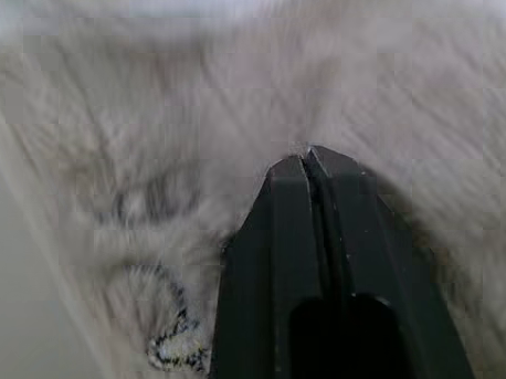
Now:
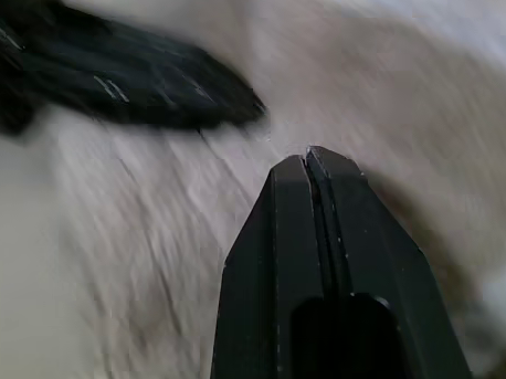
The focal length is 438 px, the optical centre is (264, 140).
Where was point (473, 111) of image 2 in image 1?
moved
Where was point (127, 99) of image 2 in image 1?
moved
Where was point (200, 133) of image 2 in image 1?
moved
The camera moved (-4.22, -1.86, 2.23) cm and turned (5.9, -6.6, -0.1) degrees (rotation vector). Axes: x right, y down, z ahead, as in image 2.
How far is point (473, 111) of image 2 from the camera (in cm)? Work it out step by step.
Same point in image 1: it moved, so can't triangulate
Estimated depth ≈ 8.6 cm
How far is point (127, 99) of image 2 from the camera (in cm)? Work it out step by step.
Same point in image 1: it moved, so can't triangulate
Estimated depth ≈ 11.0 cm
